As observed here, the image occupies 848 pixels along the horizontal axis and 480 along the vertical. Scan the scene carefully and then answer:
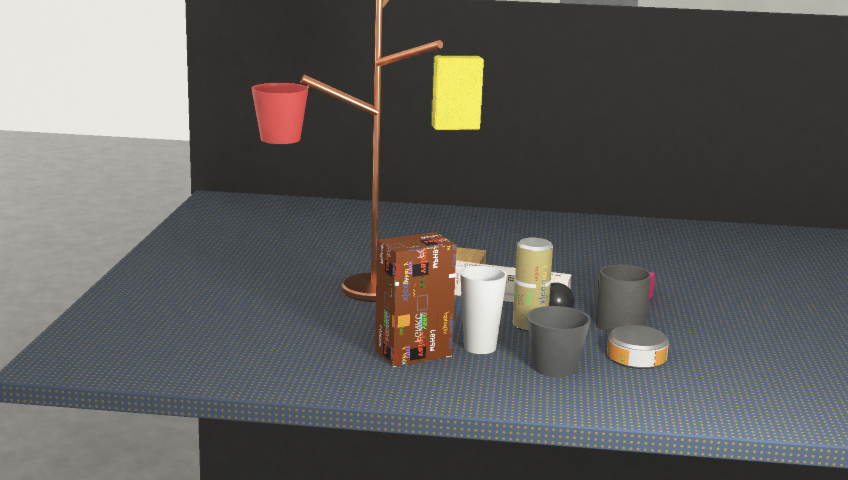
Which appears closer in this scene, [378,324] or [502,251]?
[378,324]

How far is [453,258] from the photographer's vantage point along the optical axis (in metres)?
1.626

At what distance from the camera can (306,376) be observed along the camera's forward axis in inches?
62.83

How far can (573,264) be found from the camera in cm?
207.1

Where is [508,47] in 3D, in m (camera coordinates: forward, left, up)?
(2.286, -0.163, 0.372)

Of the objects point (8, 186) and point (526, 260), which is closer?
point (526, 260)

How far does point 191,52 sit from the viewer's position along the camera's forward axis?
2357mm

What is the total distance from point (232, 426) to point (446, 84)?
1.204 meters

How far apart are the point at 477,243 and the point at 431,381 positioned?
0.609m

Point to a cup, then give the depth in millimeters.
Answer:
(482,307), 1657 millimeters

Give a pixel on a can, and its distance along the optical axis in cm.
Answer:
(531, 278), 174.1 cm

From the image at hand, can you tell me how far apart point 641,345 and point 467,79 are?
44.9 cm

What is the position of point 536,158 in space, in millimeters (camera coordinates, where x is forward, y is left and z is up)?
(2347, -223, 162)

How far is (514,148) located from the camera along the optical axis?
92.35 inches

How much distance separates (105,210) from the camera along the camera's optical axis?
523.9cm

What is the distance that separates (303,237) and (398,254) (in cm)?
61.5

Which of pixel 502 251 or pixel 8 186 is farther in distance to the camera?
pixel 8 186

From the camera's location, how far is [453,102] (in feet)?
5.573

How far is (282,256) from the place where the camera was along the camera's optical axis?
2063 millimetres
